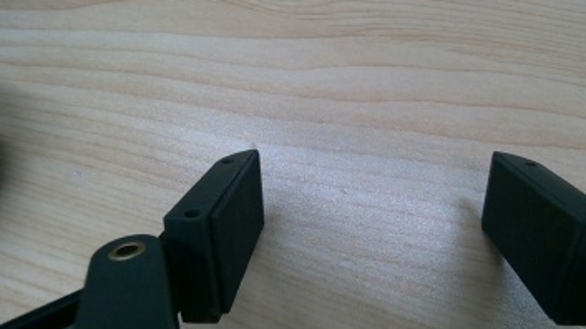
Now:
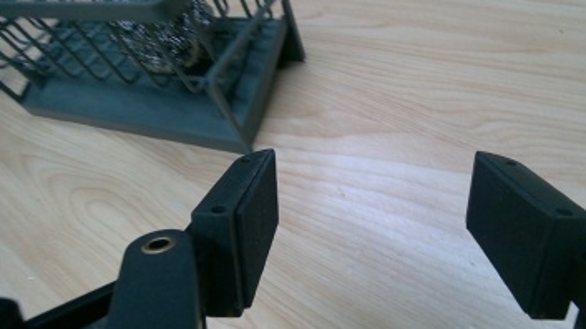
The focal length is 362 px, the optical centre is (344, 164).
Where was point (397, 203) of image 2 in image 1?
[155, 83]
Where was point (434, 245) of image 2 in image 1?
[202, 129]
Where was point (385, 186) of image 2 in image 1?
[140, 64]
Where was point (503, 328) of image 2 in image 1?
[289, 218]
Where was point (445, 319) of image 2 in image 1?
hidden
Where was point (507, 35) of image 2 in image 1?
out of view
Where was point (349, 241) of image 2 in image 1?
[75, 141]
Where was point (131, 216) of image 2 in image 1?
out of view
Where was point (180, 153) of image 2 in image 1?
out of view
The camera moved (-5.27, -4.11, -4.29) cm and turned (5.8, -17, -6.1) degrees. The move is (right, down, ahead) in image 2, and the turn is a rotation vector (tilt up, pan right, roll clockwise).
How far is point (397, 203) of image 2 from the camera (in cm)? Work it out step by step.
Same point in image 1: (155, 83)
Lens distortion: small
Without the rotation = (155, 83) rotated by (-5.8, 17, 6.1) degrees = (285, 115)
Disparity in x = 285 - 397 = -112 px
Pixels from centre = 285 - 344 = -59 px
Depth = (focal length · move right - pixels from centre · move ahead) / disparity = (362 · (-5.27) - (-59) · (-4.29)) / (-112) = (-1907.74 - 253.11) / (-112) = -2160.85 / (-112) = 19.3 cm
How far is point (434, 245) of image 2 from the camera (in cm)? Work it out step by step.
Same point in image 1: (202, 129)
Lens distortion: small
Without the rotation = (202, 129) rotated by (-5.8, 17, 6.1) degrees = (319, 159)
Disparity in x = 319 - 434 = -115 px
Pixels from centre = 319 - 344 = -25 px
Depth = (focal length · move right - pixels from centre · move ahead) / disparity = (362 · (-5.27) - (-25) · (-4.29)) / (-115) = (-1907.74 - 107.25) / (-115) = -2014.99 / (-115) = 17.5 cm
